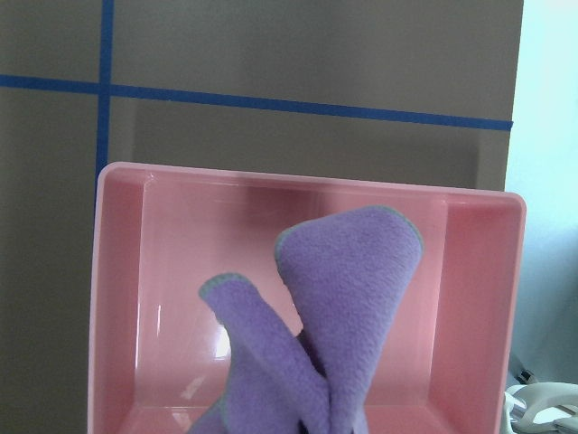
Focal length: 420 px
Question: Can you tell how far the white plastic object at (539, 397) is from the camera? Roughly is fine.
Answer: 80 centimeters or so.

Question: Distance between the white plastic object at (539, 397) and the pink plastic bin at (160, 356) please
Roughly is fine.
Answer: It comes to 75 centimeters.

